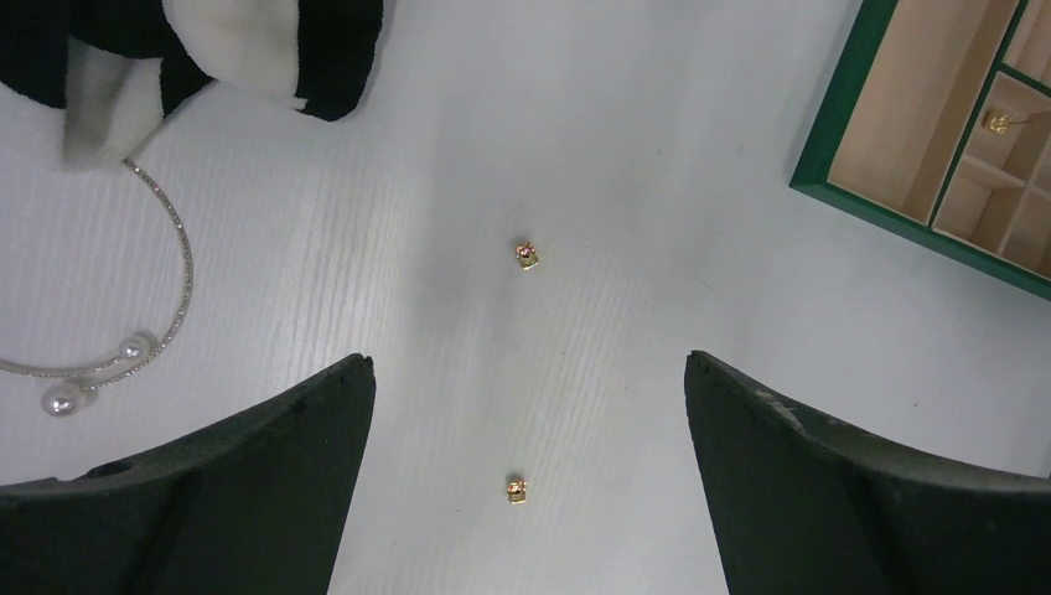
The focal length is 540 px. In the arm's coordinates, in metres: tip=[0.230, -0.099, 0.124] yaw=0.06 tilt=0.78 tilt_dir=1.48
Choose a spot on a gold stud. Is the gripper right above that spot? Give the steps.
Gold stud: at (527, 257)
Going straight down, the gripper lands at: (493, 310)
Error right in the picture ≈ 0.017 m
Error up in the picture ≈ 0.026 m
Picture right, in the arm's axes = (cos(yaw), sin(yaw)) = (cos(0.06), sin(0.06)) = (0.998, 0.060)
Picture up, in the arm's axes = (-sin(yaw), cos(yaw)) = (-0.060, 0.998)
Move = error right * picture right + error up * picture up = 0.017 * (0.998, 0.060) + 0.026 * (-0.060, 0.998) = (0.015, 0.027) m
Goal = tip + move = (0.230, -0.099) + (0.015, 0.027) = (0.245, -0.072) m
Distance to move = sqrt(0.015^2 + 0.027^2) = 0.031 m
Lined up (within 0.02 m)? 0.031 >= 0.02, so no
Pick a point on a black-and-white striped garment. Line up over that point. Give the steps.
Black-and-white striped garment: at (107, 61)
Going straight down, the gripper lands at: (493, 310)
Error right in the picture ≈ -0.153 m
Error up in the picture ≈ 0.105 m
Picture right, in the arm's axes = (cos(yaw), sin(yaw)) = (cos(0.06), sin(0.06)) = (0.998, 0.060)
Picture up, in the arm's axes = (-sin(yaw), cos(yaw)) = (-0.060, 0.998)
Move = error right * picture right + error up * picture up = -0.153 * (0.998, 0.060) + 0.105 * (-0.060, 0.998) = (-0.159, 0.096) m
Goal = tip + move = (0.230, -0.099) + (-0.159, 0.096) = (0.071, -0.003) m
Distance to move = sqrt((-0.159)^2 + 0.096^2) = 0.186 m
Already lined up (within 0.02 m)? 0.186 >= 0.02, so no
